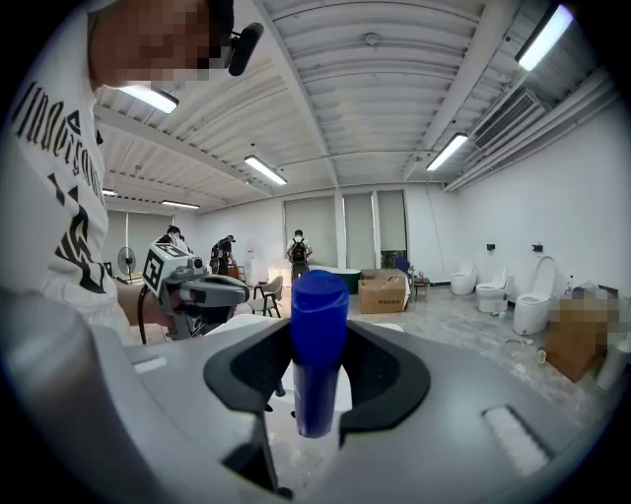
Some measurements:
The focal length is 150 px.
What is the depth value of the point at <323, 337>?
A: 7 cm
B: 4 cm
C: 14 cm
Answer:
A
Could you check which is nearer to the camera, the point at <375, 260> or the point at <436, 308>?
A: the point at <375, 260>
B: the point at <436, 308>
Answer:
B
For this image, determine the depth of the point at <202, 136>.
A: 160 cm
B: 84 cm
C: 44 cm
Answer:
A
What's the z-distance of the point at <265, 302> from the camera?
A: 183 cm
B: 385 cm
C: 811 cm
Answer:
A
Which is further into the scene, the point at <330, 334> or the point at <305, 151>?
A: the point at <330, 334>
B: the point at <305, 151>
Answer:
B
